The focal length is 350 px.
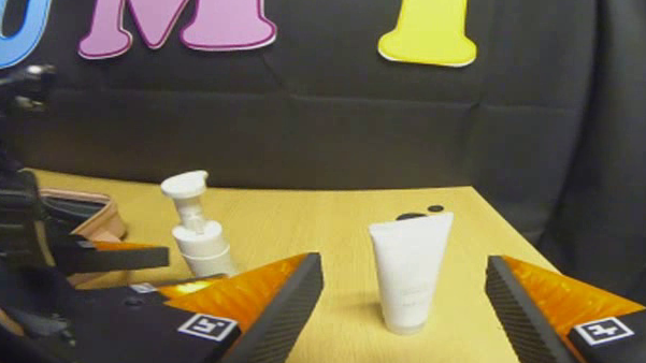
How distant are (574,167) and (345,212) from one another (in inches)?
20.33

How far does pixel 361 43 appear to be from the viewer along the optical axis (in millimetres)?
483

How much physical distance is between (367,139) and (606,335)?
1.707 feet

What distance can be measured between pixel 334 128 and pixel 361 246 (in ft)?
0.74

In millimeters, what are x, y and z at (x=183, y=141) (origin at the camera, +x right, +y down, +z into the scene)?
(-248, -69, 560)

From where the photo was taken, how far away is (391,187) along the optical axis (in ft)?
2.00

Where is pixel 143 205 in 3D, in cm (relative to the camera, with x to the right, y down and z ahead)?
(-31.5, 5.8, 53.4)

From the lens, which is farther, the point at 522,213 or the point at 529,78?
the point at 522,213

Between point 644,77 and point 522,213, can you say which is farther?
point 522,213

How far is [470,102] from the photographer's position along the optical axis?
535mm

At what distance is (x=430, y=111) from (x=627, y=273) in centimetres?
57.6

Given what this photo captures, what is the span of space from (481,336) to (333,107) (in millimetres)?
421

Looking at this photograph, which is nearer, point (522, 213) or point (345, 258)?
point (345, 258)

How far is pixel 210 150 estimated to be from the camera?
0.57 meters

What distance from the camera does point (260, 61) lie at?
49.2 cm

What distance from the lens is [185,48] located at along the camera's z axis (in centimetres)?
47.7

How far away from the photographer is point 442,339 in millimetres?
265

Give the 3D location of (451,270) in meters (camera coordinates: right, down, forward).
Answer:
(0.144, 0.122, 0.368)

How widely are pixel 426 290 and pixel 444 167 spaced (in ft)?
1.28

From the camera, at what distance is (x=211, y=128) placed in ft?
1.80

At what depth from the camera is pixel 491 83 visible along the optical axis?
1.709 ft
